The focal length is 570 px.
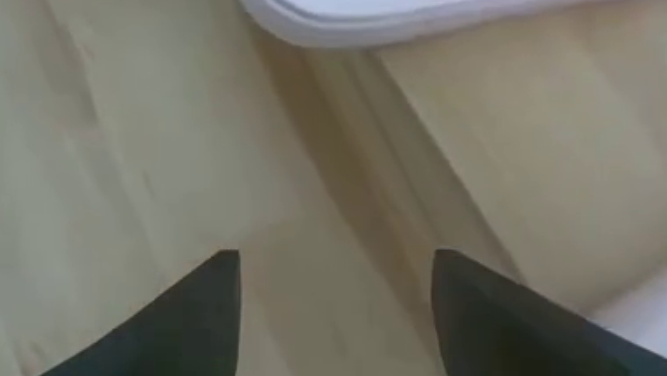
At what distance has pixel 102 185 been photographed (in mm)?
339

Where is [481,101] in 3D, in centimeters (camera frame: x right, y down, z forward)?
(5.6, -3.3, 22.0)

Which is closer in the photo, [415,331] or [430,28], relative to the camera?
[430,28]

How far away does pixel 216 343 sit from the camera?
81 mm

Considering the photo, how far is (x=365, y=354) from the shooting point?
341 mm

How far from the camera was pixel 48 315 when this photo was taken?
32.1cm

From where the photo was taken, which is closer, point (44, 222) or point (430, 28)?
point (430, 28)

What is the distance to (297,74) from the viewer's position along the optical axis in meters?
0.368

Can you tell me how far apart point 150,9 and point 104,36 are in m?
0.034

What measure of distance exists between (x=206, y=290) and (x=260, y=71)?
0.296 meters

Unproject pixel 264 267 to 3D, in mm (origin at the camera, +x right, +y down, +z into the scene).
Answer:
(-42, 47, 342)

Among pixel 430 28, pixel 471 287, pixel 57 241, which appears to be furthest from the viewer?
pixel 57 241

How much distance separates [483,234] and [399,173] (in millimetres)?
152

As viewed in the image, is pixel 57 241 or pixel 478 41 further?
pixel 57 241

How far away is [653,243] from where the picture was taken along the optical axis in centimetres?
21.7

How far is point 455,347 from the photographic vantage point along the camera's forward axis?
0.322ft

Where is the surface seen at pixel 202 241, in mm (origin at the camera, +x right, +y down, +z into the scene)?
(-78, 32, 340)

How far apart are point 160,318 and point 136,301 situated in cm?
27.5

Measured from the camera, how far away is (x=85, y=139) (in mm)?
342

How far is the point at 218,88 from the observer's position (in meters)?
0.359

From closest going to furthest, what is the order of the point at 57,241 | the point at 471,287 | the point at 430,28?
the point at 471,287
the point at 430,28
the point at 57,241

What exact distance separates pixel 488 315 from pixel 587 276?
5.59 inches
